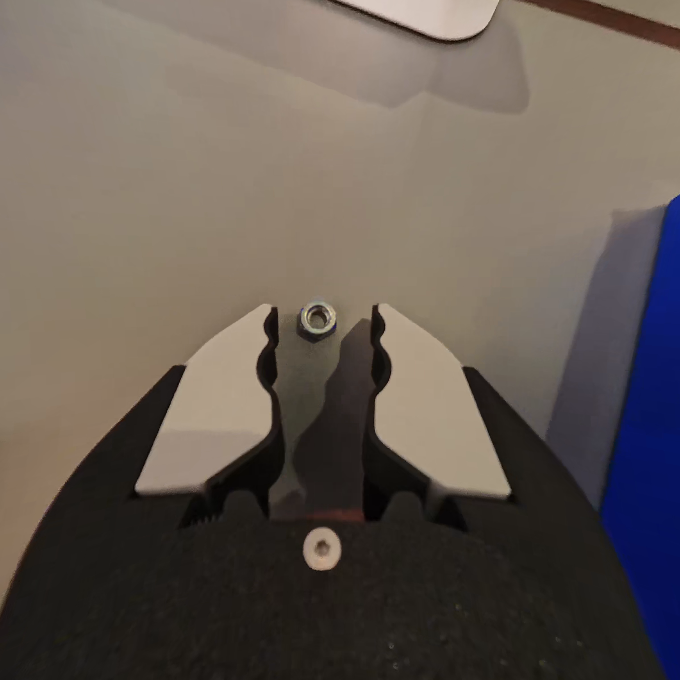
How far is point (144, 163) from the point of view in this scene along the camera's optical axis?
0.162m

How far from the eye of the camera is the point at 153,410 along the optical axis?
0.076 metres

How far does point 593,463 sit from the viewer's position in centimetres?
15.0

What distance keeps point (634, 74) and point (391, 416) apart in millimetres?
278

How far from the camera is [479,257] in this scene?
0.167 m

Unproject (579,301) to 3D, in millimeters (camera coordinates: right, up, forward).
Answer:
(121, 20, 166)

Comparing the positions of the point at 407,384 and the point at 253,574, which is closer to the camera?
the point at 253,574

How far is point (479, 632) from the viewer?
4.3 centimetres

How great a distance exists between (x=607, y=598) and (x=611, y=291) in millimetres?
166

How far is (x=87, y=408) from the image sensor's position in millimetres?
136

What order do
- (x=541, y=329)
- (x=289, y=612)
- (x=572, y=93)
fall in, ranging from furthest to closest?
(x=572, y=93) > (x=541, y=329) > (x=289, y=612)

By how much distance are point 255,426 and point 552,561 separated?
60 millimetres

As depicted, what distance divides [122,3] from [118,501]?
28.3 centimetres

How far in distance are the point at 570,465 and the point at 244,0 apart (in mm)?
318

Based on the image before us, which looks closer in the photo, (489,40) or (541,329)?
(541,329)

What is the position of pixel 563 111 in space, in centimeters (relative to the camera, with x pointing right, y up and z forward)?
(13.2, 13.6, 19.0)

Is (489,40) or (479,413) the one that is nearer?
(479,413)

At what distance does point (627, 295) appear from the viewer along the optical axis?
0.168 metres

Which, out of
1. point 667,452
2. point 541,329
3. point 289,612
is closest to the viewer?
point 289,612

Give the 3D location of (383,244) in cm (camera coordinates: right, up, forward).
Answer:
(2.2, 5.0, 16.4)

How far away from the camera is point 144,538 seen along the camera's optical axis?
53mm

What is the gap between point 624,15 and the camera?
209 mm

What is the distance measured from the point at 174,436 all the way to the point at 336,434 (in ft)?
0.275
